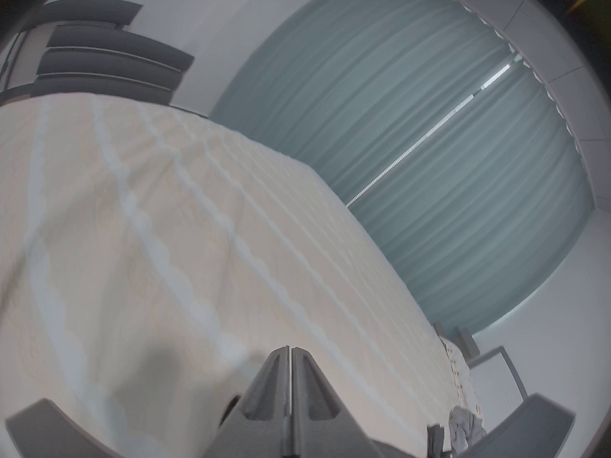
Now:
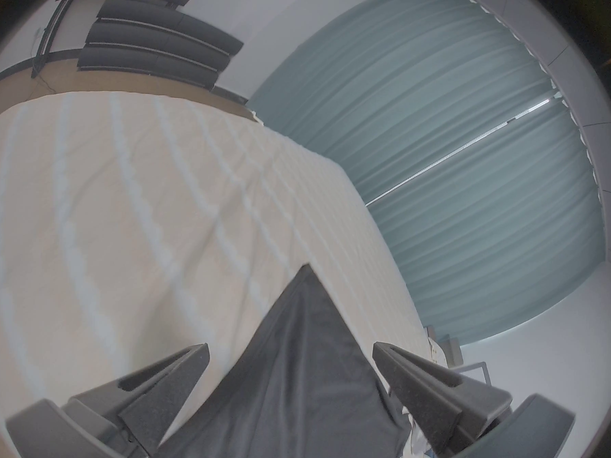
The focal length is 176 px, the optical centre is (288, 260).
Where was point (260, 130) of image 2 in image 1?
[195, 120]
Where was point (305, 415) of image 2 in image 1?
out of view
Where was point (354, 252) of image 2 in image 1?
[347, 261]
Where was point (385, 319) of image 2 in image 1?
[403, 342]
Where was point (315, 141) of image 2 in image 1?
[281, 148]
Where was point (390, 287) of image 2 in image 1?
[395, 294]
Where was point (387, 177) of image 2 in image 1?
[363, 173]
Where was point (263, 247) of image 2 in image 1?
[142, 293]
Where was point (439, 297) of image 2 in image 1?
[441, 290]
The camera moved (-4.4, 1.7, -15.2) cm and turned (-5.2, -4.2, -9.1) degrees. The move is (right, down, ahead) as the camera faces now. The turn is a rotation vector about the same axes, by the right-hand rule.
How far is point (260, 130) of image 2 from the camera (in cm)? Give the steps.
Same point in image 1: (195, 120)
Lens distortion: too large to triangulate
Depth by eye ≈ 41.6 cm
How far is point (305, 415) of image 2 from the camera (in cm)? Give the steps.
Same point in image 1: out of view, so can't triangulate
Depth by eye ≈ 17.0 cm
